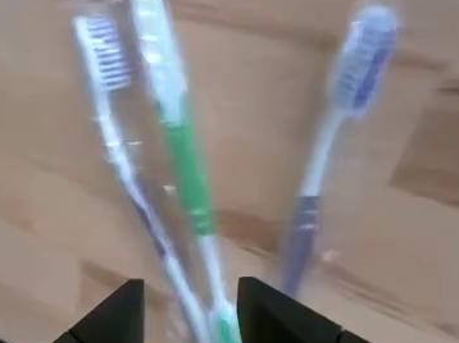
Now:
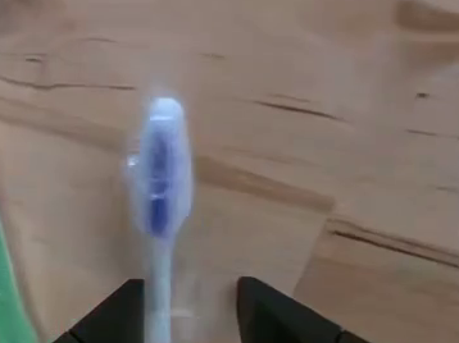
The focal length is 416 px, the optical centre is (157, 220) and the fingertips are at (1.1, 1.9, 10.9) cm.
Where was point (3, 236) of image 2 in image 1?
[191, 104]
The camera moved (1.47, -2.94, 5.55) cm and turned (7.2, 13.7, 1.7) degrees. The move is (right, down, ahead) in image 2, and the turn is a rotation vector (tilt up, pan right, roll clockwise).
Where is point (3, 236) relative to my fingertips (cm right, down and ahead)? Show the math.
Match in image 1: (191, 104)
Lens distortion: small
Without the rotation = (191, 104) rotated by (-7.2, -13.7, -1.7) degrees = (89, 159)
Parallax in x = 89 - 3 = 86 px
Pixels from centre = 89 - 157 = -68 px
Depth = (focal length × move right - pixels from centre × move ahead) / parallax = (416 × 1.47 - (-68) × 5.55) / 86 = (611.52 - (-377.4)) / 86 = 988.92 / 86 = 11.5 cm
Right of the camera = (x - centre x) × depth / focal length = (3 - 157) × 11.5 / 416 = -4.3 cm
Down from the camera = (y - centre y) × depth / focal length = (236 - 220) × 11.5 / 416 = 0.4 cm
Offset = (right, down, depth) - fingertips = (-4.3, 0.4, 11.5) - (1.1, 1.9, 10.9) = (-5.4, -1.5, 0.6) cm
Between the fingers? no
